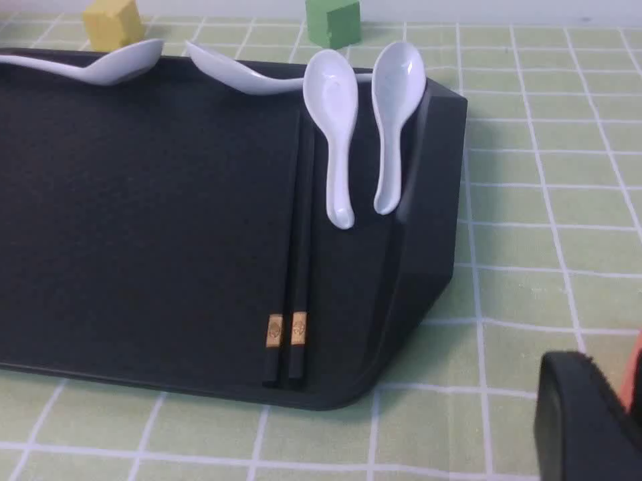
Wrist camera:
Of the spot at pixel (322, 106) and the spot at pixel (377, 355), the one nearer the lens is the spot at pixel (377, 355).
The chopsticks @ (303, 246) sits 35 cm from the camera.
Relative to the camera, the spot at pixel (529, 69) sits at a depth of 51 cm.
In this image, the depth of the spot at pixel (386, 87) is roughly 41 cm.
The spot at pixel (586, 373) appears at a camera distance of 11 cm.
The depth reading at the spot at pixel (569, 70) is 51 cm.
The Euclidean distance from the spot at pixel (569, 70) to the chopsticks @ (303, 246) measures 31 cm.
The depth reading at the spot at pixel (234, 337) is 31 cm.
